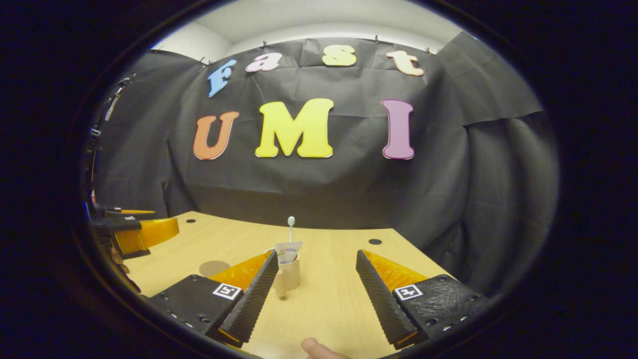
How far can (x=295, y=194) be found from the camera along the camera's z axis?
696 millimetres

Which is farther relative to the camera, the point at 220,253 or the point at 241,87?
the point at 241,87

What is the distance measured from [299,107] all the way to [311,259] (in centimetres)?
71.9

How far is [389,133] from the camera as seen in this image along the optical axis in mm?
614

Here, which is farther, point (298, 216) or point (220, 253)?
point (298, 216)

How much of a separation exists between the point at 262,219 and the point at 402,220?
0.68 m

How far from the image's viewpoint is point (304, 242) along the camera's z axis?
21.96 inches

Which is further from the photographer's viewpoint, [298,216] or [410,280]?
[298,216]

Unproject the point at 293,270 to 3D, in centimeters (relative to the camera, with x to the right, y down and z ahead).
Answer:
(-5.5, 19.4, 27.0)

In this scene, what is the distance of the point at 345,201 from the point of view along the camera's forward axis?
27.35 inches

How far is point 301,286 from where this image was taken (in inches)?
11.83

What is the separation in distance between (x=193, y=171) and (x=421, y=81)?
1.35 m

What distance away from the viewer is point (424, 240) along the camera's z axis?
0.66m

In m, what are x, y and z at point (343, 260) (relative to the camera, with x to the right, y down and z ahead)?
(0.066, 0.265, 0.435)

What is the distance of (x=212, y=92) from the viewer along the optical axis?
680 mm

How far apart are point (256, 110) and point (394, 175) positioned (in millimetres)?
752

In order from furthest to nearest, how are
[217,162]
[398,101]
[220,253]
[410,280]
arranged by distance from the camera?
[217,162] > [398,101] > [220,253] > [410,280]

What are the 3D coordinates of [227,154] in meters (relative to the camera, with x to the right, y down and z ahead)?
(-0.468, -0.167, 0.683)

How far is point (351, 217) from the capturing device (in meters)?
0.71

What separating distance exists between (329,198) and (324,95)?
0.56 metres

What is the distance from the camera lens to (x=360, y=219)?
711 millimetres

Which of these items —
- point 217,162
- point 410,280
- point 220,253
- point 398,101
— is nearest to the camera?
point 410,280

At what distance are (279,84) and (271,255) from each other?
900 millimetres
